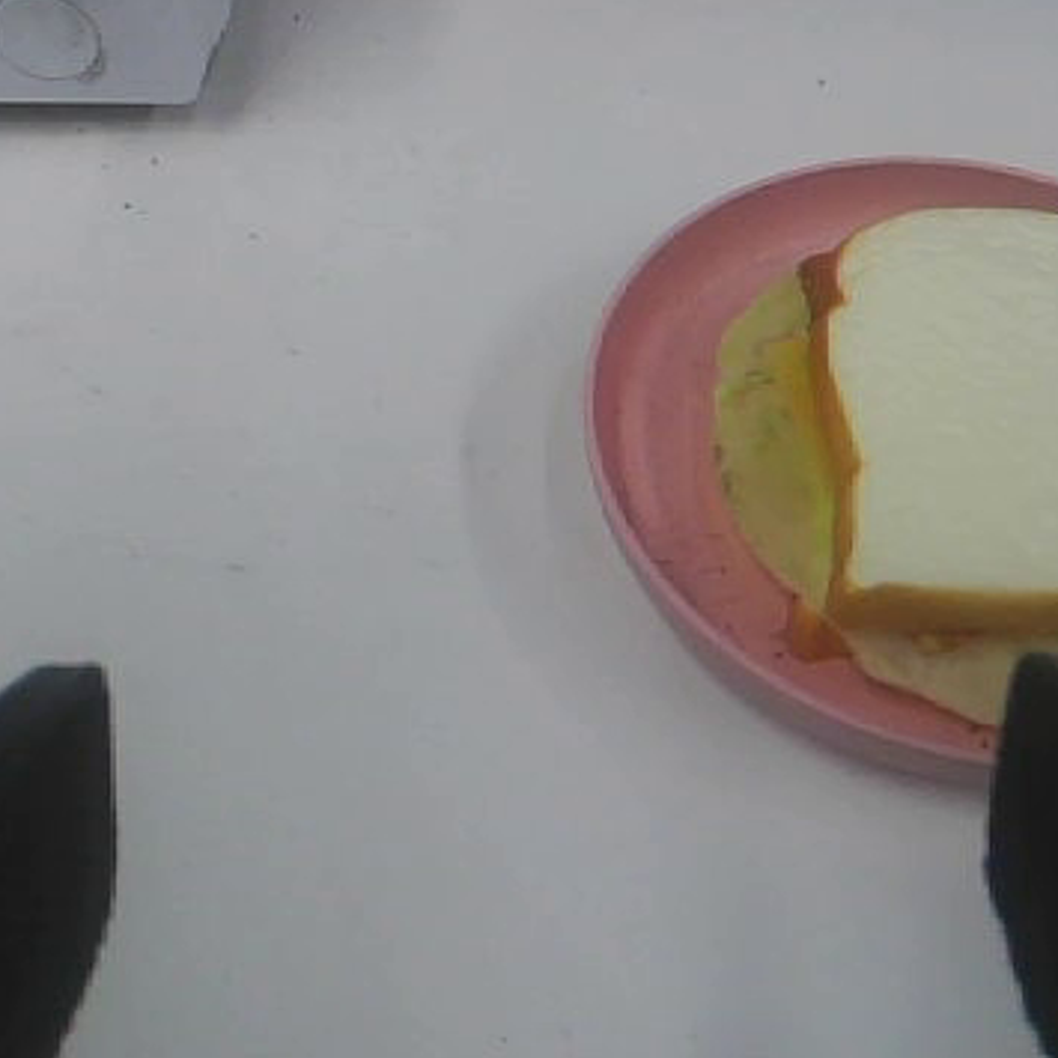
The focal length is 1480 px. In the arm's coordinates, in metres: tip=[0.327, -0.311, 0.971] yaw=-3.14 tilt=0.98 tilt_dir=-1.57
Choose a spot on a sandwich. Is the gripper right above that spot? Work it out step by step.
Sandwich: at (1032, 424)
Where the gripper would land: below the picture
Error right in the picture ≈ 0.130 m
Error up in the picture ≈ 0.169 m
Picture right, in the arm's axes = (cos(yaw), sin(yaw)) = (cos(-3.14), sin(-3.14)) = (-1.000, -0.002)
Picture up, in the arm's axes = (-sin(yaw), cos(yaw)) = (0.002, -1.000)
Move = error right * picture right + error up * picture up = 0.130 * (-1.000, -0.002) + 0.169 * (0.002, -1.000) = (-0.130, -0.169) m
Goal = tip + move = (0.327, -0.311) + (-0.130, -0.169) = (0.197, -0.480) m
Length of the move = sqrt((-0.130)^2 + (-0.169)^2) = 0.213 m
Lined up (within 0.02 m)? 0.213 >= 0.02, so no
